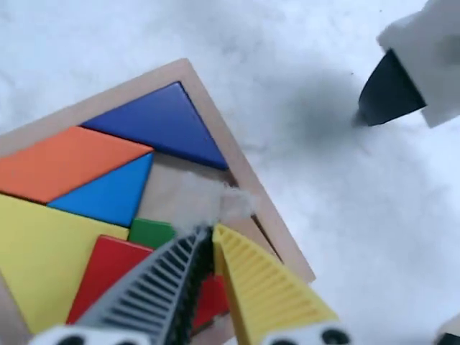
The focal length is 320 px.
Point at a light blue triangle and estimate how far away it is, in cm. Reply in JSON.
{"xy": [111, 194], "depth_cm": 13.7}
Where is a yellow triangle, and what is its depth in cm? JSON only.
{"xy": [44, 251], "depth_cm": 12.9}
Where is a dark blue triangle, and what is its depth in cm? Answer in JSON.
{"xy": [169, 118], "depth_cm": 15.0}
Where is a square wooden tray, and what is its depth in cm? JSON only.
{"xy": [249, 192], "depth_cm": 15.0}
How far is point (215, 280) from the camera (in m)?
0.134
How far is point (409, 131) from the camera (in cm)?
18.0
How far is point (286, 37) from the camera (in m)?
0.182
